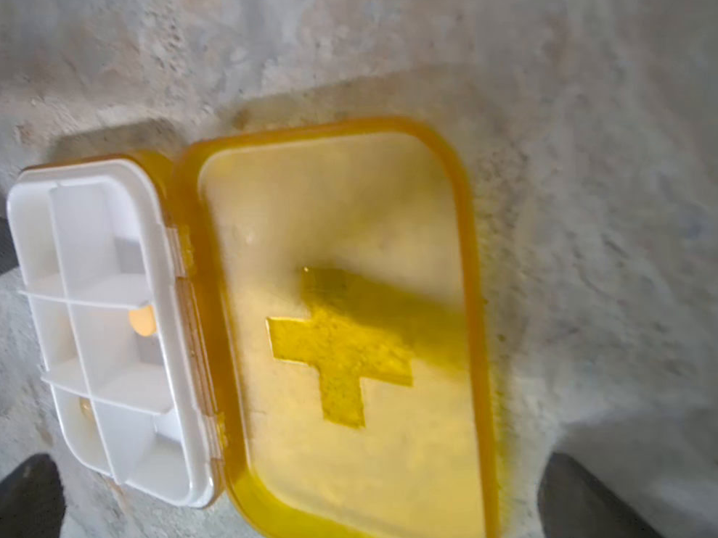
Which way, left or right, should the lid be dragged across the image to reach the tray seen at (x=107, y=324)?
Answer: left
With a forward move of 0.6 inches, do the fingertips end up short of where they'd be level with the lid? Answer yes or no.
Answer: yes
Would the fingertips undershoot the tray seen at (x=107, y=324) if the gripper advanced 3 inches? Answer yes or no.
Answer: no
